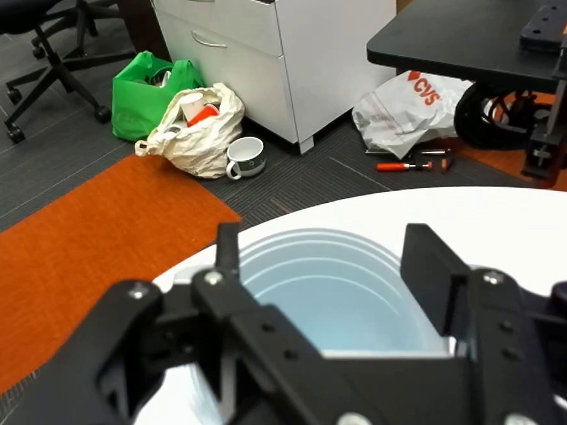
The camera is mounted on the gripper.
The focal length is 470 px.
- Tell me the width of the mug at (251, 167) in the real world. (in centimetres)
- Around 11.1 cm, I'd say.
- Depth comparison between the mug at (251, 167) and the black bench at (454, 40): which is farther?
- The farther one is the mug.
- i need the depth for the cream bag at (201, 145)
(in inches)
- Approximately 55.5 in.
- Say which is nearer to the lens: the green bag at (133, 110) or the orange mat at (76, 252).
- the orange mat
